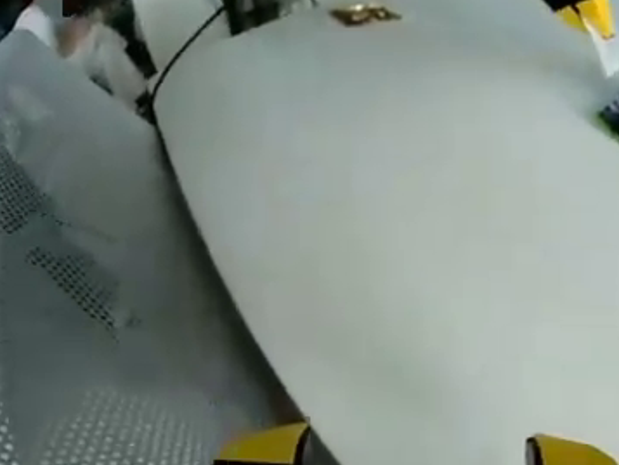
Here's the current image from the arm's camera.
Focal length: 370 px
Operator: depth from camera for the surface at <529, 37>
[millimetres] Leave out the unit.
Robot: 302
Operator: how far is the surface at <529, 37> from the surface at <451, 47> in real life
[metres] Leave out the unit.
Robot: 0.106
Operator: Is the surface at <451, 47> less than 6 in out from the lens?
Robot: No.
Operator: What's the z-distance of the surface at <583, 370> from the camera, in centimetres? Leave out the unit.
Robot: 11.3
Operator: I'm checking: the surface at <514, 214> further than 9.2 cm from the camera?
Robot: Yes.
